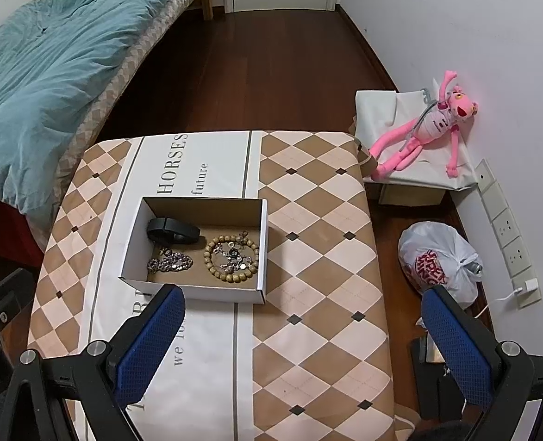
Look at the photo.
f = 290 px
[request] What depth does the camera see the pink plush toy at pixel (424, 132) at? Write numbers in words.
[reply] seven hundred eighty millimetres
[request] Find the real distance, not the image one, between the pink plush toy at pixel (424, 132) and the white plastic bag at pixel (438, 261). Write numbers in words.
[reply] four hundred seventeen millimetres
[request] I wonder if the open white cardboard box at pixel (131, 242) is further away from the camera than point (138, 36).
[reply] no
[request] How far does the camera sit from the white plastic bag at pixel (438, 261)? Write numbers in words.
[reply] six hundred forty millimetres
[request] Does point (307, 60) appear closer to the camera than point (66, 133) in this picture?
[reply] no
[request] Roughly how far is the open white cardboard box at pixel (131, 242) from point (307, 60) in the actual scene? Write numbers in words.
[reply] one thousand five hundred twenty-five millimetres
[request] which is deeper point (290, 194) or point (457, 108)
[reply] point (457, 108)
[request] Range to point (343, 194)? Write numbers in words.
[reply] four hundred forty-nine millimetres
